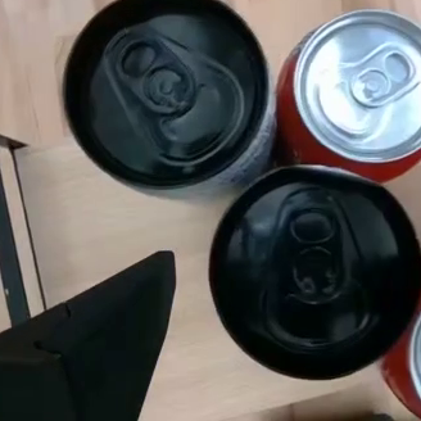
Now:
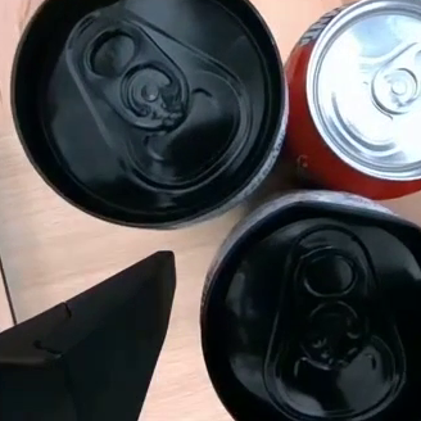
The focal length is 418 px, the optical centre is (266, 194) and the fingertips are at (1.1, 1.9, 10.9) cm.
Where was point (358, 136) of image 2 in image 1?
[339, 127]
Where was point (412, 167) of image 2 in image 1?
[388, 152]
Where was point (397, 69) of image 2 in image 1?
[370, 71]
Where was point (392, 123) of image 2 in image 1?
[367, 115]
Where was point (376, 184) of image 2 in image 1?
[357, 167]
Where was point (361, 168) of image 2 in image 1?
[343, 154]
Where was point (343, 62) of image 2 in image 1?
[325, 67]
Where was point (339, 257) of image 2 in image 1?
[320, 211]
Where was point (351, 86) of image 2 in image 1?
[332, 86]
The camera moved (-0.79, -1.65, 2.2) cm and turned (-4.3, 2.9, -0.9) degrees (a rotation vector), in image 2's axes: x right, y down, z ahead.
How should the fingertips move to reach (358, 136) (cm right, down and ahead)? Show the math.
Match in image 1: (339, 127)
Lens distortion: small
Without the rotation = (339, 127) rotated by (4.3, -2.9, 0.9) degrees = (320, 96)
Disparity in y = 96 − 136 = -40 px
Pixels from centre = 96 − 194 = -98 px
Depth = (focal length × move down − pixels from centre × move ahead) / disparity = (418 × (-1.65) − (-98) × 2.2) / (-40) = (-689.7 − (-215.6)) / (-40) = -474.1 / (-40) = 11.9 cm
Right of the camera = (x − centre x) × depth / focal length = (358 − 266) × 11.9 / 418 = 2.6 cm
Down from the camera = (y − centre y) × depth / focal length = (136 − 194) × 11.9 / 418 = -1.7 cm
From the fingertips = (right, down, depth) − fingertips = (2.6, -1.7, 11.9) − (1.1, 1.9, 10.9) = (1.5, -3.6, 1.0) cm
Between the fingers? no
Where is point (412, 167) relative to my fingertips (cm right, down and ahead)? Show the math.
Match in image 1: (388, 152)
Lens distortion: small
Without the rotation = (388, 152) rotated by (4.3, -2.9, 0.9) degrees = (367, 123)
Disparity in x = 367 − 412 = -45 px
Pixels from centre = 367 − 266 = 101 px
Depth = (focal length × move right − pixels from centre × move ahead) / disparity = (418 × (-0.79) − 101 × 2.2) / (-45) = (-330.22 − 222.2) / (-45) = -552.42 / (-45) = 12.3 cm
Right of the camera = (x − centre x) × depth / focal length = (412 − 266) × 12.3 / 418 = 4.3 cm
Down from the camera = (y − centre y) × depth / focal length = (167 − 194) × 12.3 / 418 = -0.8 cm
From the fingertips = (right, down, depth) − fingertips = (4.3, -0.8, 12.3) − (1.1, 1.9, 10.9) = (3.2, -2.7, 1.4) cm
Between the fingers? no
